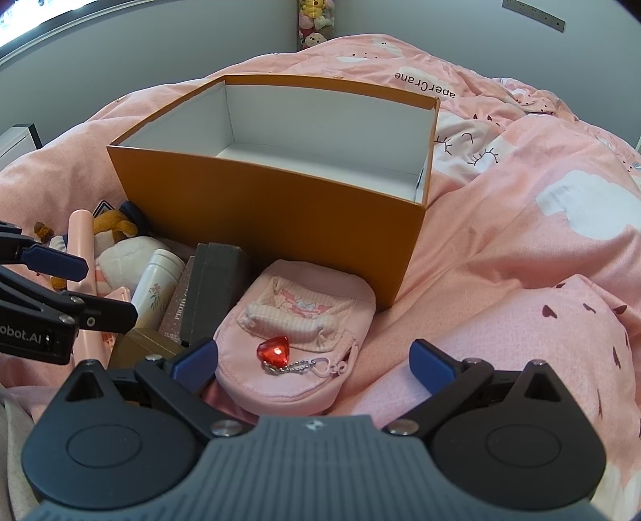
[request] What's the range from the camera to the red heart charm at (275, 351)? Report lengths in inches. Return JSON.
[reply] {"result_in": 6.7}
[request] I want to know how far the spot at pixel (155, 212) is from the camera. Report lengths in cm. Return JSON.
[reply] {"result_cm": 27.7}
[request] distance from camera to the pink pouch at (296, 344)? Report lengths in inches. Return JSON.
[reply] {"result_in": 7.0}
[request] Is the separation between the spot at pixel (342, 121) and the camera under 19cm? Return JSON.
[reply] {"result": false}
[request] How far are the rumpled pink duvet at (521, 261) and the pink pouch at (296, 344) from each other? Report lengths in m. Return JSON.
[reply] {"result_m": 0.191}
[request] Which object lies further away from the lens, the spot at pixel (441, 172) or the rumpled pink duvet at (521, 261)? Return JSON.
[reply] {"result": "spot at pixel (441, 172)"}
